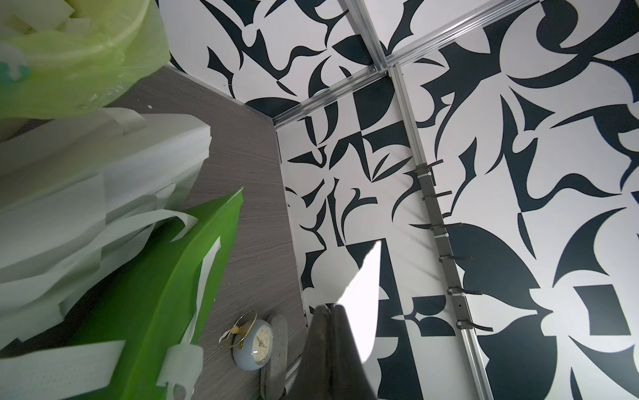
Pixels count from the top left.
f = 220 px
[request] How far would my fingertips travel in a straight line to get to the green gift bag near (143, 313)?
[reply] approx. 17.9 centimeters
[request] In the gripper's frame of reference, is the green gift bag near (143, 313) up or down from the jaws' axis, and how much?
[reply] 7.7 centimeters down
